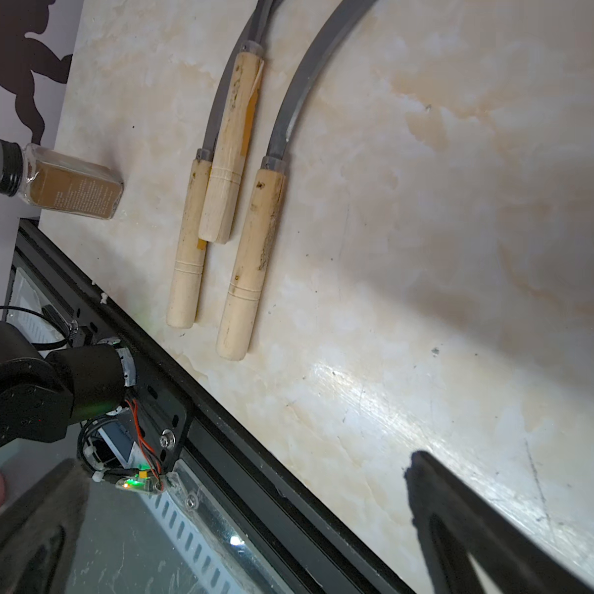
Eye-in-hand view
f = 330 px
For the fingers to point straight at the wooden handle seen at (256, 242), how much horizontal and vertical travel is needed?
right 0.4 cm, up 1.1 cm
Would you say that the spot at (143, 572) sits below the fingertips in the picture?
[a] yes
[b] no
a
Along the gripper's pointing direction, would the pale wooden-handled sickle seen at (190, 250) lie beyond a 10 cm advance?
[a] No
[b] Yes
b
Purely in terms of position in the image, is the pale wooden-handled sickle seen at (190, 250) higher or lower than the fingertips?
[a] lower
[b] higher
b
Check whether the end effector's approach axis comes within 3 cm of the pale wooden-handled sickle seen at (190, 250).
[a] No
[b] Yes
a
